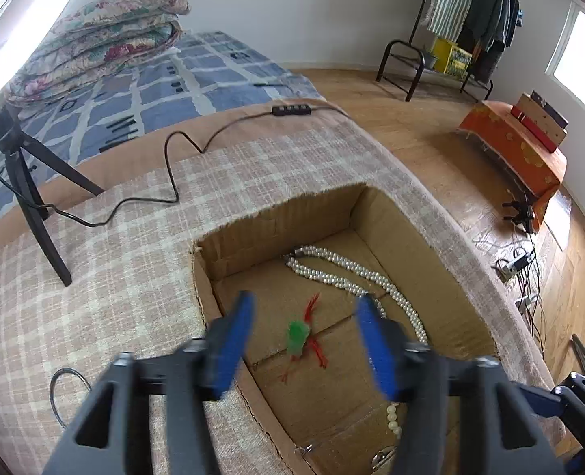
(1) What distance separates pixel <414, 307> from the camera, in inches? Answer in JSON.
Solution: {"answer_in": 8.3}
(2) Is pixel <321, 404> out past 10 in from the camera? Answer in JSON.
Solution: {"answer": false}
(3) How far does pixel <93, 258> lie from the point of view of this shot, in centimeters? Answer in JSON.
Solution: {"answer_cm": 20.8}
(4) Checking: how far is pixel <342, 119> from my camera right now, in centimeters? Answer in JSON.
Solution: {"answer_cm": 40.7}
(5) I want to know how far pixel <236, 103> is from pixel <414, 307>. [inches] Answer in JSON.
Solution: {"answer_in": 17.8}
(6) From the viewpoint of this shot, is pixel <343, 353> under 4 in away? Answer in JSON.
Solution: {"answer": false}
